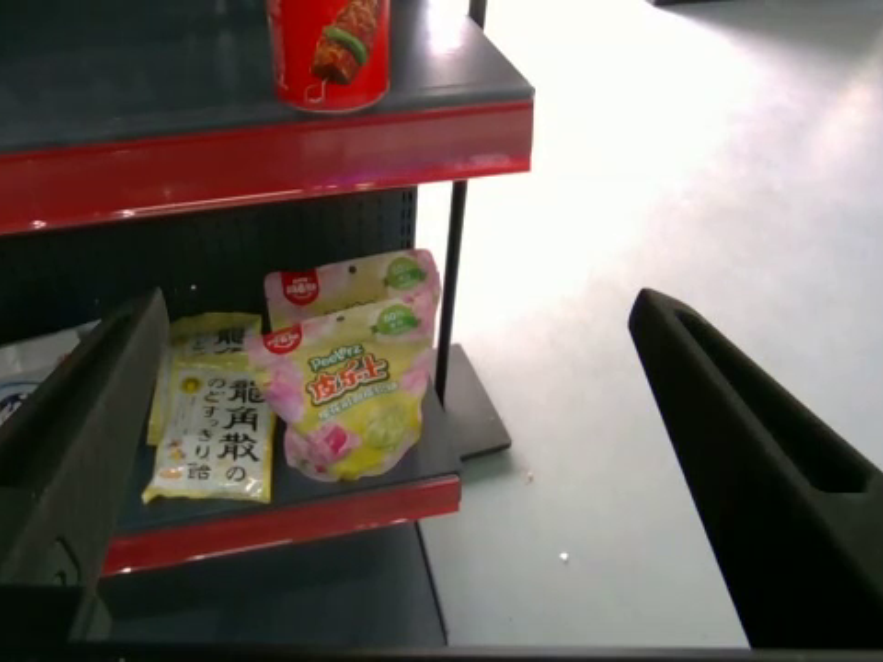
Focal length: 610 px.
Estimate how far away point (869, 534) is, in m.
0.074
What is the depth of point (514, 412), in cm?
138.0
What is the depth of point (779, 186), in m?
1.988
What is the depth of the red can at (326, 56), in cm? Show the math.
Real span ≈ 5.9 cm
Edge pixels: (275, 56), (387, 56)
Apparent span = 387 - 275 = 112 px
Distance from the camera = focal length · real span / apparent span = 610 · 5.9 / 112 = 32.1 cm
